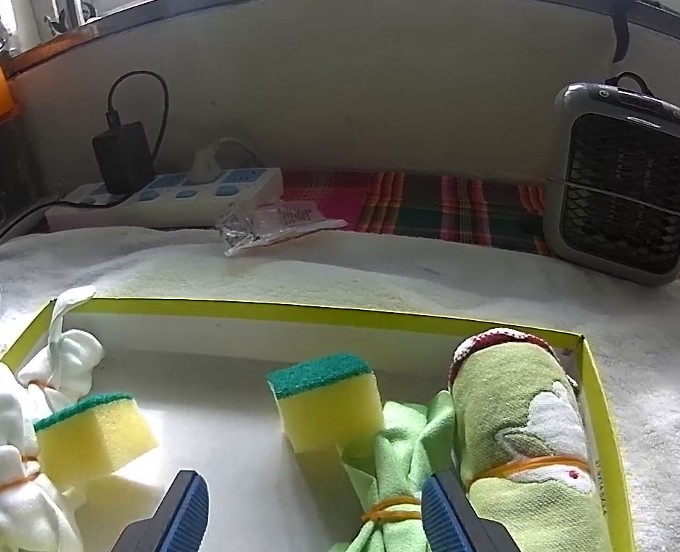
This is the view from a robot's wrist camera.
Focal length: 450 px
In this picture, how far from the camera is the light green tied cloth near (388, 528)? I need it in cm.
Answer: Approximately 12.1 cm.
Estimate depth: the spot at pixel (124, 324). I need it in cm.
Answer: 21.8 cm.
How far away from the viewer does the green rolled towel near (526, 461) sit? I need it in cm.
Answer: 11.8 cm, roughly.
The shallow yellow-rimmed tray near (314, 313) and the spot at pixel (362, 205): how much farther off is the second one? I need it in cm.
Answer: The spot at pixel (362, 205) sits 19.1 cm further back.
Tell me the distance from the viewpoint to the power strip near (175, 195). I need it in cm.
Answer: About 38.6 cm.
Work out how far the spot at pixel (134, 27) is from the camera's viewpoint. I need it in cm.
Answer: It's about 41.8 cm away.
